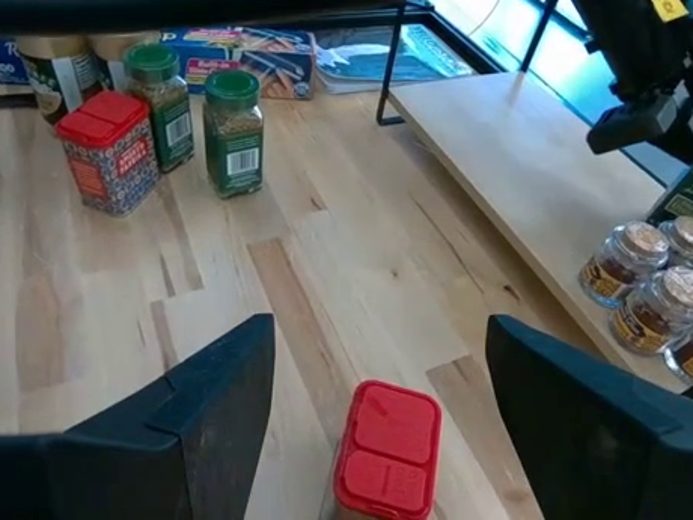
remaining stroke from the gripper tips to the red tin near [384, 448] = 95 millimeters.
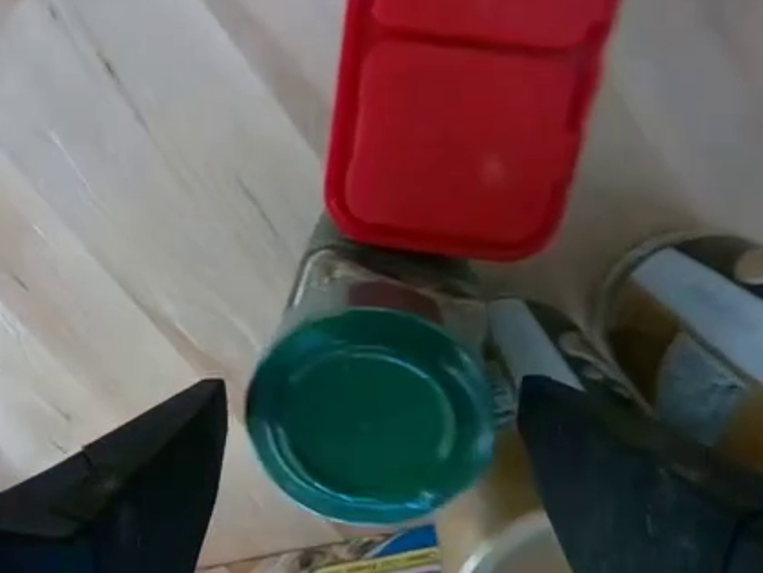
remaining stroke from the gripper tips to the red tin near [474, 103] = 18 millimeters.
